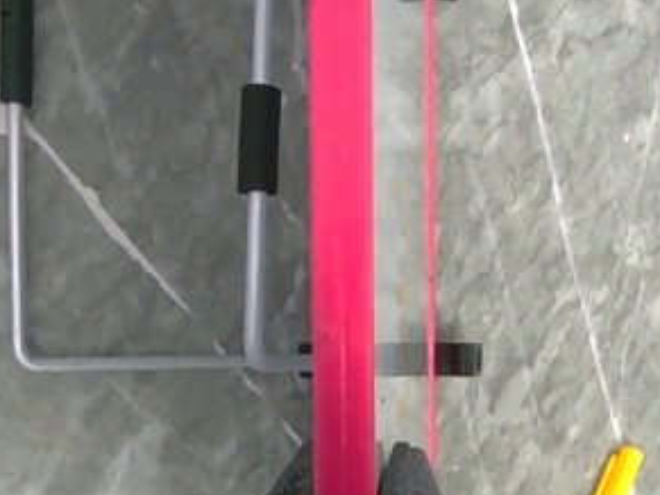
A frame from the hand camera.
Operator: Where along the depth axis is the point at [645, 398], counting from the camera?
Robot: Relative to the camera, the point at [645, 398] sits at a depth of 45.5 cm.
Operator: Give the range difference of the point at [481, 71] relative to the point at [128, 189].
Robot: The depth of the point at [481, 71] minus the depth of the point at [128, 189] comes out to 7.4 cm.
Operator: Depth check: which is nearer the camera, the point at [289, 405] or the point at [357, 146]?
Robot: Of the two, the point at [289, 405] and the point at [357, 146], the one nearest the camera is the point at [357, 146].
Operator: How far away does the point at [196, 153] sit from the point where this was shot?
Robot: The distance between the lens and the point at [196, 153] is 35.3 cm.
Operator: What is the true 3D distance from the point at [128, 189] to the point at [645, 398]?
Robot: Measured in 3D, the distance from the point at [128, 189] to the point at [645, 398] is 26.3 cm.
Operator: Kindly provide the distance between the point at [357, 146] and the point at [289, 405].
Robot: The straight-line distance between the point at [357, 146] and the point at [289, 405] is 28.2 cm.
